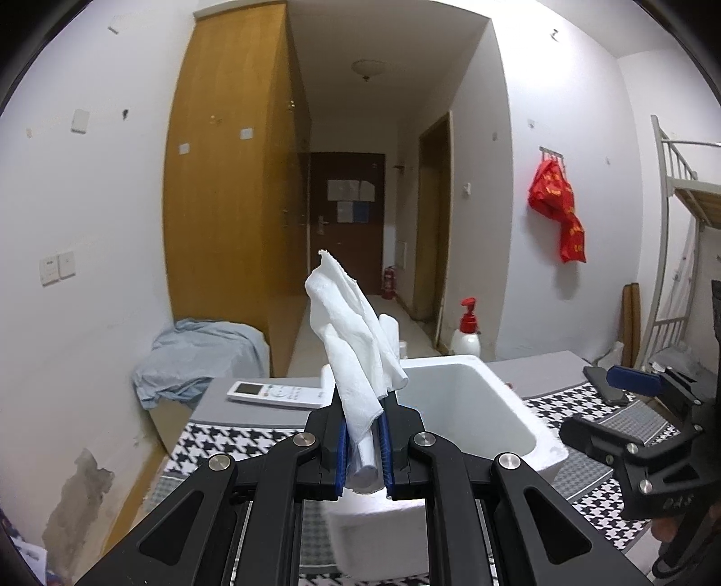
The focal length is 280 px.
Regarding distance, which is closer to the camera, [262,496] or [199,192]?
[262,496]

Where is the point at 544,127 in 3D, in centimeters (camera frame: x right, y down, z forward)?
(105.8, -108.2, 107.6)

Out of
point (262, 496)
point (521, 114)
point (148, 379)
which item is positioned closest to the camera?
point (262, 496)

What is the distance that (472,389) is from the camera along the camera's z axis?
0.887ft

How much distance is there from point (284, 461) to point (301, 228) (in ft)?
10.131

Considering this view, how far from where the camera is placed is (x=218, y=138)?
41.55 inches

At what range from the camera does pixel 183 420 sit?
940 millimetres

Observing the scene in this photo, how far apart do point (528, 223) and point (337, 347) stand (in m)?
1.542

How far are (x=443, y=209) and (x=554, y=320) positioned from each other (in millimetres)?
1343

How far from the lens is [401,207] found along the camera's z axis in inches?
132.25

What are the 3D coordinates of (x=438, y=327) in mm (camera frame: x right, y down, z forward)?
(653, 120, 2322)

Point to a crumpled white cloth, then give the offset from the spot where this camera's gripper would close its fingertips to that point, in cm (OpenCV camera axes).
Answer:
(356,343), offset (-0.2, -2.2, -1.1)

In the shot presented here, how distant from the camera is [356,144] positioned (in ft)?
10.989

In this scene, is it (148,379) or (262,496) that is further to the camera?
(148,379)

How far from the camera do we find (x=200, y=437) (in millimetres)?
353

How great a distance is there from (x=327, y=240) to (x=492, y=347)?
9.304ft

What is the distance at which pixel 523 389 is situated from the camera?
0.492 metres

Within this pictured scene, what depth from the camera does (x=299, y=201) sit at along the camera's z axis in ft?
8.777

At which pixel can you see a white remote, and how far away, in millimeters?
(275, 393), 467 millimeters
